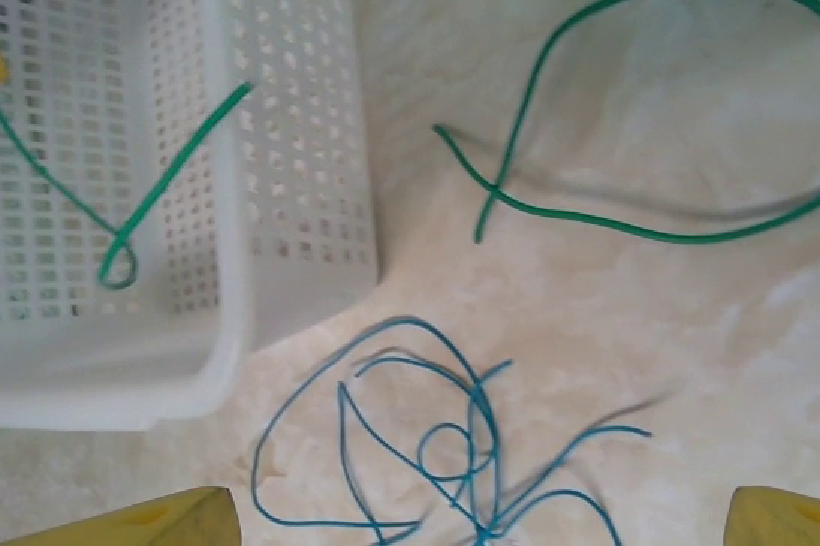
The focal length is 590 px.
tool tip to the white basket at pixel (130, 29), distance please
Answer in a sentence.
Measured from the fingertips, the white basket at pixel (130, 29) is 431mm away.
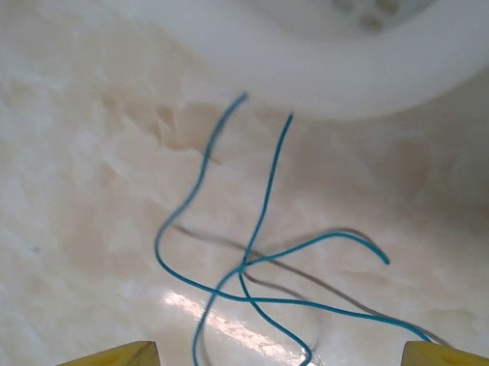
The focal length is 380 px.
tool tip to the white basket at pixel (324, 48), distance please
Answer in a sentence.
Measured from the fingertips, the white basket at pixel (324, 48) is 135mm away.
